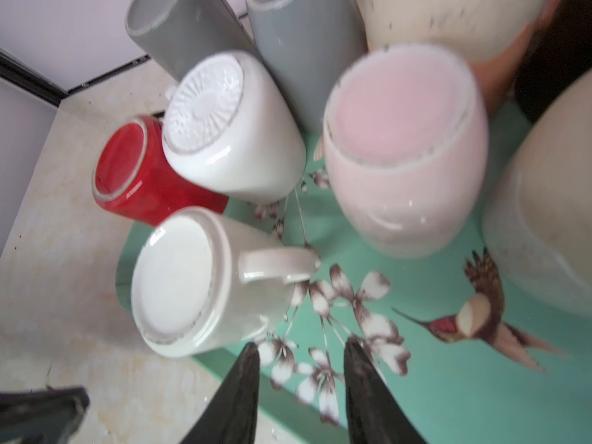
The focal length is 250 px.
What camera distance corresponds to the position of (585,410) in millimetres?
123

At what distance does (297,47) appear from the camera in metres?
0.164

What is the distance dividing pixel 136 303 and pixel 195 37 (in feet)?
0.607

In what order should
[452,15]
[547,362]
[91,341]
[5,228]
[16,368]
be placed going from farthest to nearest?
[5,228], [16,368], [91,341], [547,362], [452,15]

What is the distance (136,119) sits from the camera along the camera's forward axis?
0.674ft

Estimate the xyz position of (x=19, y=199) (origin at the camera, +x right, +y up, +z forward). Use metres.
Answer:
(-0.598, 0.045, 0.546)

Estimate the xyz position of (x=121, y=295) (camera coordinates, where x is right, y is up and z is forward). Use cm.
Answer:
(-19.0, -7.4, 27.7)

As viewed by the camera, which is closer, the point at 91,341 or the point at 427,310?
the point at 427,310

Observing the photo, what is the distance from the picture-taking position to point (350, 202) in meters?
0.115

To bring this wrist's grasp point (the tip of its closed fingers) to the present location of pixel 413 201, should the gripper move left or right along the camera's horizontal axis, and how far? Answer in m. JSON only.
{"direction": "right", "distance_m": 0.045}

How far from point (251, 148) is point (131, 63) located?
500 mm

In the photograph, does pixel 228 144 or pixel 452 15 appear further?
pixel 228 144

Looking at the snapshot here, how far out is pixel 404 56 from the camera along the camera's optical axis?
0.095 meters

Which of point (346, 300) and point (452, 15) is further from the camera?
point (346, 300)

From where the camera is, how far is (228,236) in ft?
0.485

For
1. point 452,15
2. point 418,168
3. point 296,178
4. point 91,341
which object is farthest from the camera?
point 91,341

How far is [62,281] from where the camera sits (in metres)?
0.371

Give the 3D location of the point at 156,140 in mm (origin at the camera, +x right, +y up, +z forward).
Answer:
(-109, 60, 195)

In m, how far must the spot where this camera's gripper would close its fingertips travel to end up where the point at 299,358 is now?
0.105

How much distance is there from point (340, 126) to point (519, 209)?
3.26 inches

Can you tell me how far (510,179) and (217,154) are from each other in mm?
154

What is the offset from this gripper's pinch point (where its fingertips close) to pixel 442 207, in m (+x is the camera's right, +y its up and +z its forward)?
(0.060, 0.053, 0.008)

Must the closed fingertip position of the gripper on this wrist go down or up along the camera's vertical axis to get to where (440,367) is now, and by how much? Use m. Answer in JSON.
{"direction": "down", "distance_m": 0.034}

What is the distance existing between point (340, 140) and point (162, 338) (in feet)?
0.455

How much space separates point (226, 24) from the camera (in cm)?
19.6

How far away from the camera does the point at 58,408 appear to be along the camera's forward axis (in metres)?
0.159

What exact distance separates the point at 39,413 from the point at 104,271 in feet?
0.675
